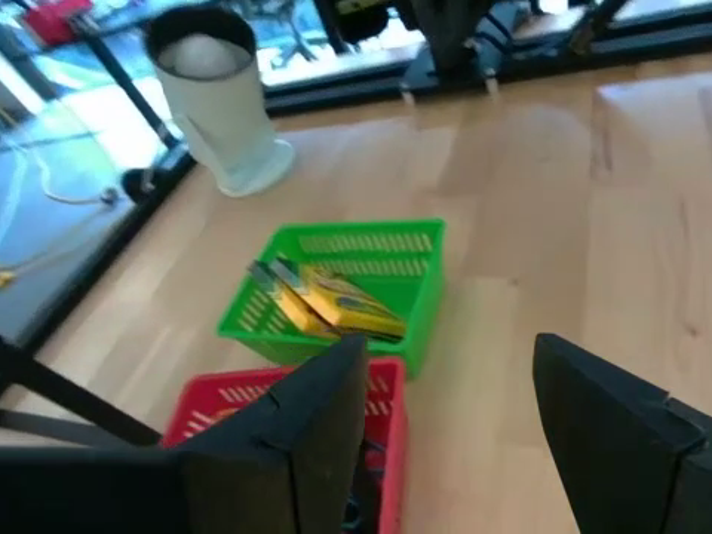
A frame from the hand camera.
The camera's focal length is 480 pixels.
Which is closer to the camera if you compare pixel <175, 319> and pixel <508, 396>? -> pixel <508, 396>
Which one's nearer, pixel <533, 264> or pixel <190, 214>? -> pixel <533, 264>
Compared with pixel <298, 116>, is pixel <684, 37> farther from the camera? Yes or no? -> no
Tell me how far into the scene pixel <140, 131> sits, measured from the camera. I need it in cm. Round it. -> 333
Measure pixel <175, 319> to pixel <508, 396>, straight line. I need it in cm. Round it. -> 33
